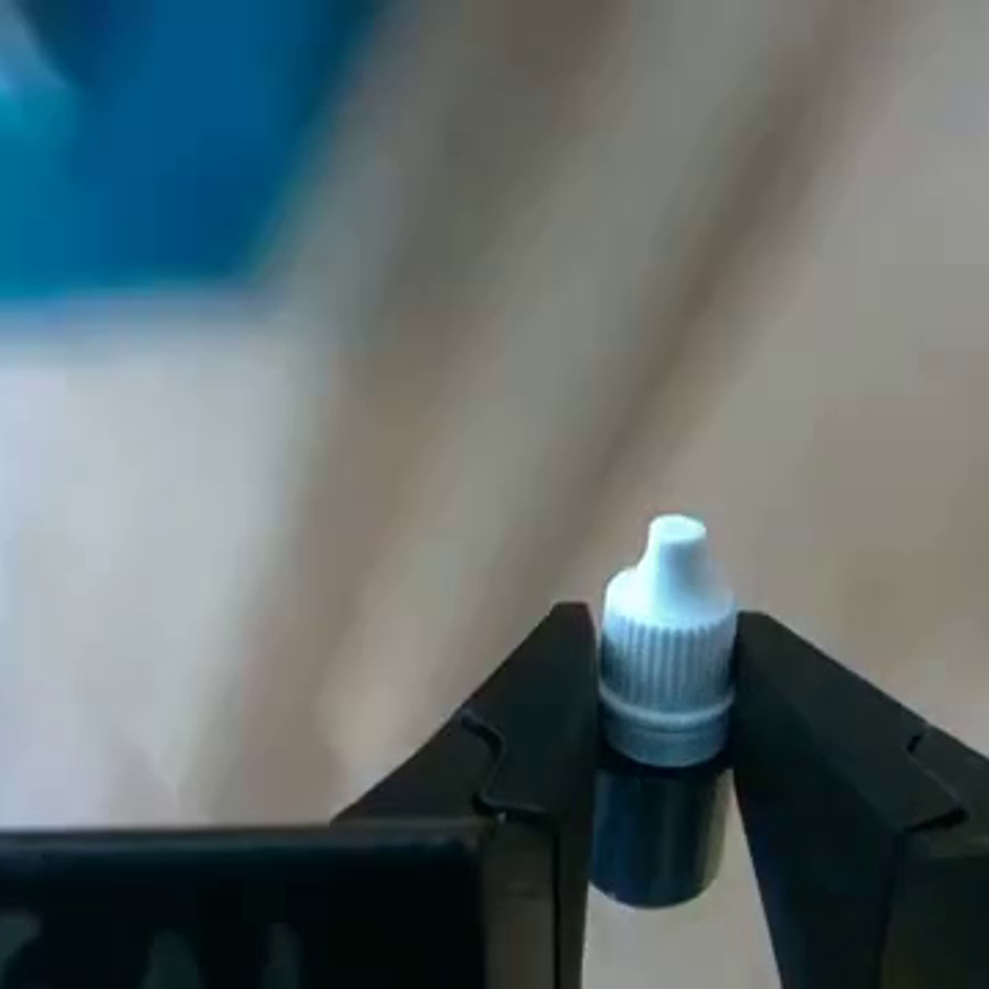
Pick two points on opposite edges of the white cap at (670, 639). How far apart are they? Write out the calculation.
Physical size ≈ 1.3 cm
Opposite edges: (603, 637), (732, 642)
Size in pixels = √((732 - 603)² + (642 - 637)²) = 129 px
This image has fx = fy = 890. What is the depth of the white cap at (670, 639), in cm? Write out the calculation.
Distance from the camera = focal length · physical size / size in pixels = 890 · 1.3 / 129 = 9.0 cm
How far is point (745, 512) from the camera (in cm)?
17.2
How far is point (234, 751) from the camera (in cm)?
23.7
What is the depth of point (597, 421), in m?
0.182
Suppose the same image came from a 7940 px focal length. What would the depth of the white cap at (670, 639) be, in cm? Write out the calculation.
Distance from the camera = focal length · physical size / size in pixels = 7940 · 1.3 / 129 = 80.0 cm
